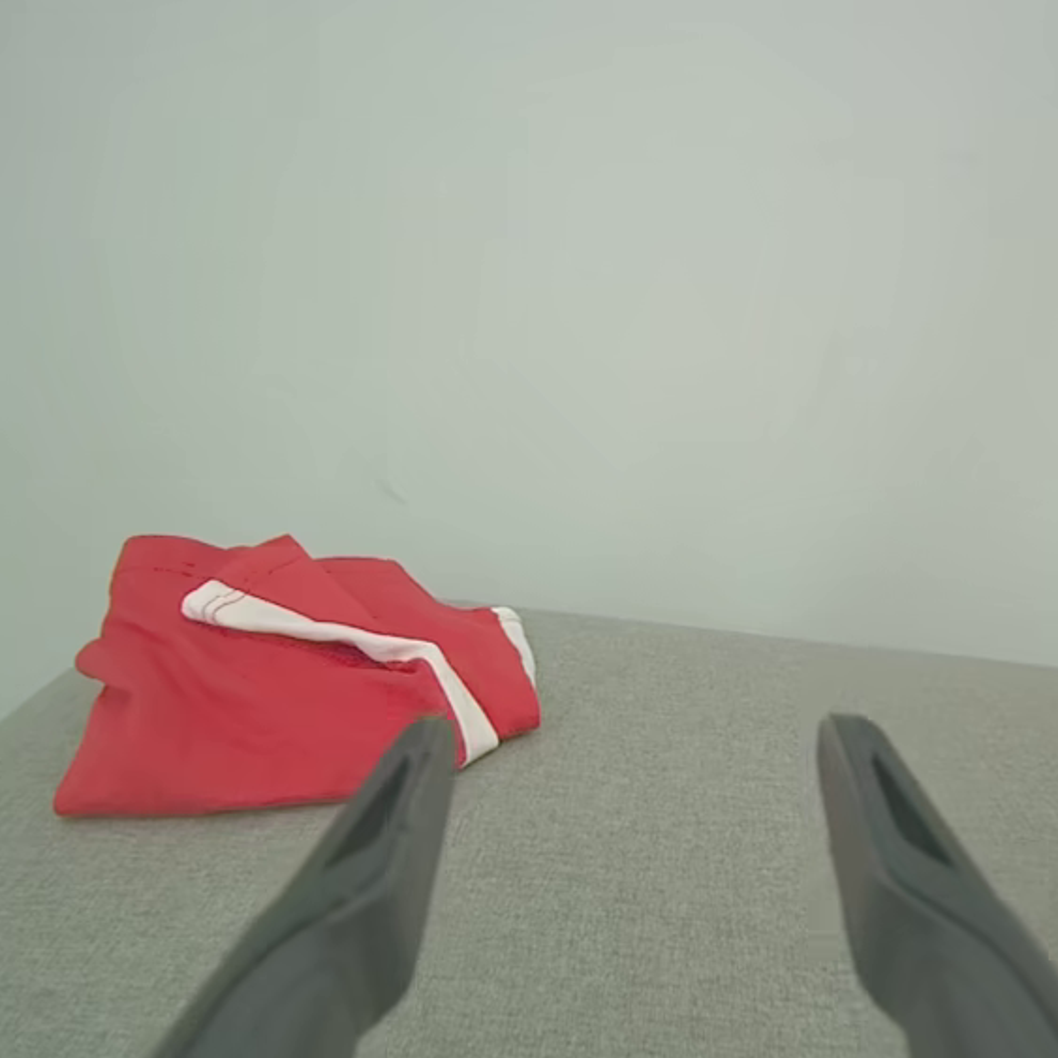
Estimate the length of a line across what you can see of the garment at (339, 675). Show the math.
Actual span ≈ 17.1 cm
Edge pixels: (89, 675), (532, 675)
Apparent span = 532 − 89 = 443 px
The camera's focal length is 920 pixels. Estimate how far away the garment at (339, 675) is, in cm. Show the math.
Depth = focal length × actual span / apparent span = 920 × 17.1 / 443 = 35.5 cm
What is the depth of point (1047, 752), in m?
0.394
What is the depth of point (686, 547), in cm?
66.4
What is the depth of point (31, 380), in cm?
64.7
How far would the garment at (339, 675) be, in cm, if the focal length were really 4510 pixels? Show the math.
Depth = focal length × actual span / apparent span = 4510 × 17.1 / 443 = 174.1 cm
